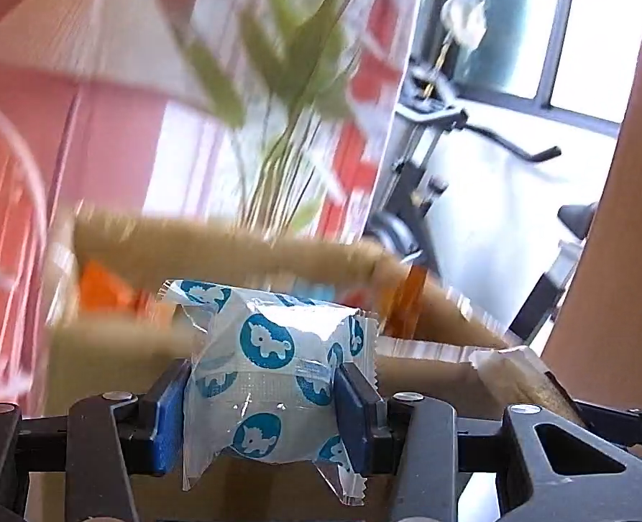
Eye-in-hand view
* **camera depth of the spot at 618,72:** 1.350 meters.
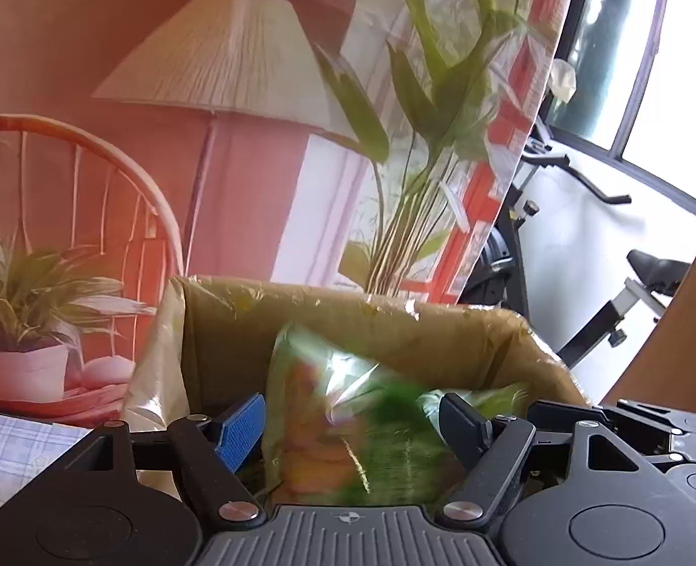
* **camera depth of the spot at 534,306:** 1.348 meters.
